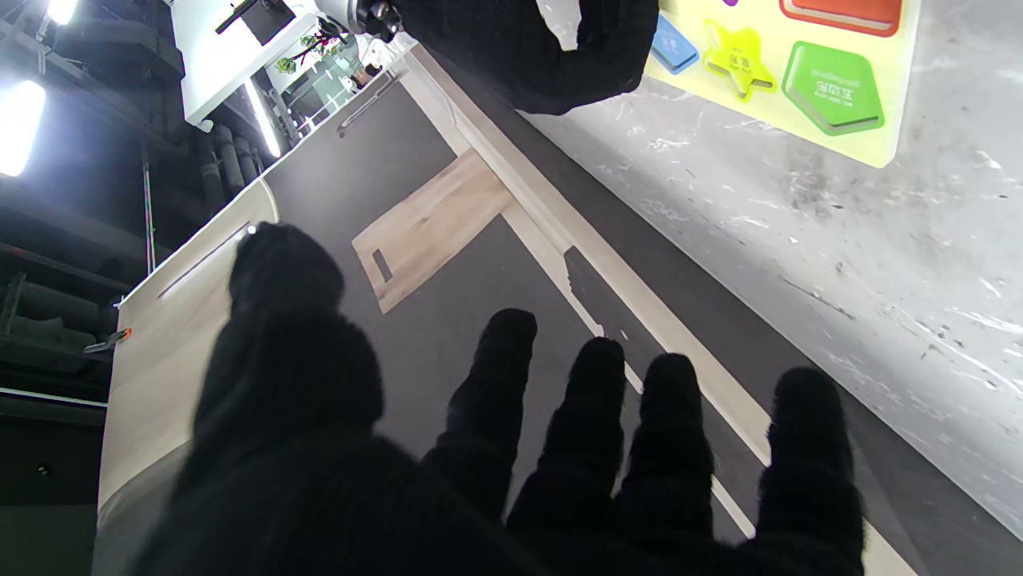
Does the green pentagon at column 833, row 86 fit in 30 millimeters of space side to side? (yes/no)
no

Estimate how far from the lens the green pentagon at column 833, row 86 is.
~19.0 centimeters

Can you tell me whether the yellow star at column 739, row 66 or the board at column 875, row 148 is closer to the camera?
the board

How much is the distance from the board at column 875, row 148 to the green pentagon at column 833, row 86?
~3.5 centimeters

